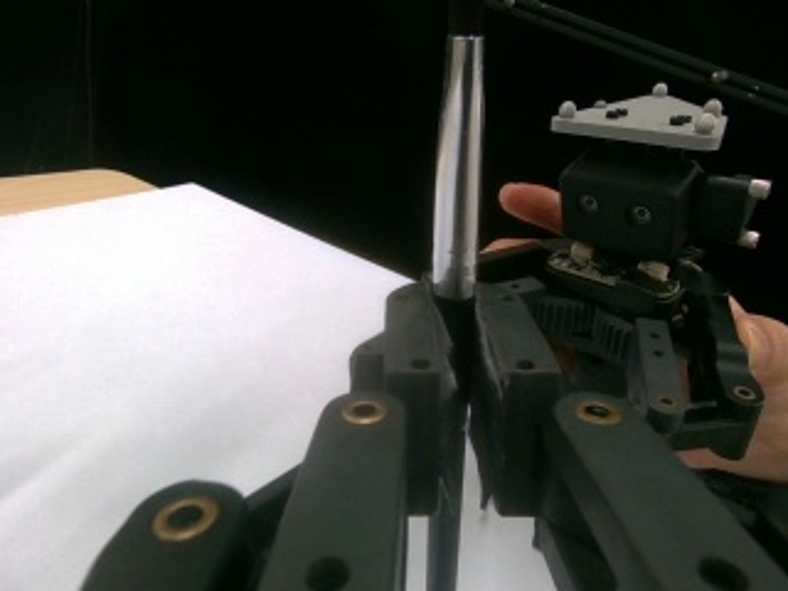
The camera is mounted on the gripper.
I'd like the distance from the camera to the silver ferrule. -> around 3.6 inches
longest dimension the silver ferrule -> around 1.7 inches
